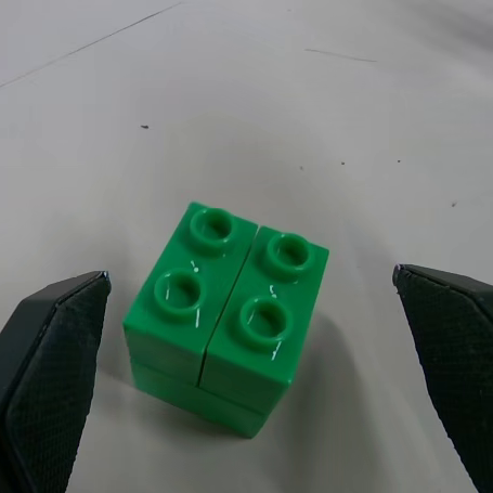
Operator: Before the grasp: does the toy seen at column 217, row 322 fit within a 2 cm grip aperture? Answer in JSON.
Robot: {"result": false}
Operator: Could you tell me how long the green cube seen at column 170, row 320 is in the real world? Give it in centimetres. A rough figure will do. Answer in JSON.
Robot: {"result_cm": 4}
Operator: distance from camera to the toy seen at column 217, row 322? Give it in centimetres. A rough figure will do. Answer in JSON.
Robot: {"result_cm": 8}
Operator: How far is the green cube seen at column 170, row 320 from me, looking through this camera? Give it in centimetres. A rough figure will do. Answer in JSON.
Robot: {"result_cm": 8}
